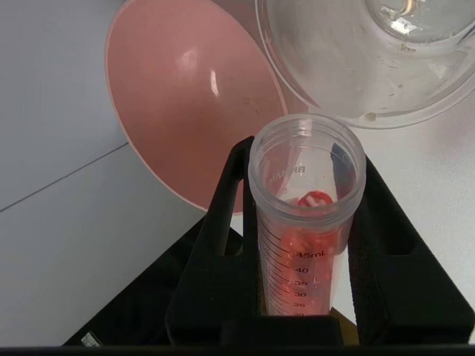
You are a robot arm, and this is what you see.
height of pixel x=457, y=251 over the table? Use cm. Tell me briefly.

Relative to the table, the height of pixel x=457, y=251 is 0.0 centimetres.

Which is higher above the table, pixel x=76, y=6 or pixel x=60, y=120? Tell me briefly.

The one that's higher is pixel x=60, y=120.

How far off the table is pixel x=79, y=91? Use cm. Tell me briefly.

Relative to the table, the height of pixel x=79, y=91 is 4.9 centimetres.

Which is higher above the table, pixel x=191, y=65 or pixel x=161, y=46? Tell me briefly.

The one that's higher is pixel x=161, y=46.

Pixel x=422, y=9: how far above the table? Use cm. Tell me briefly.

Pixel x=422, y=9 is 0.0 centimetres above the table.

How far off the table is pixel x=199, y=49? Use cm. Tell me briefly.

Relative to the table, the height of pixel x=199, y=49 is 2.5 centimetres.

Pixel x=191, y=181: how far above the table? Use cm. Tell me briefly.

Relative to the table, the height of pixel x=191, y=181 is 6.4 centimetres.

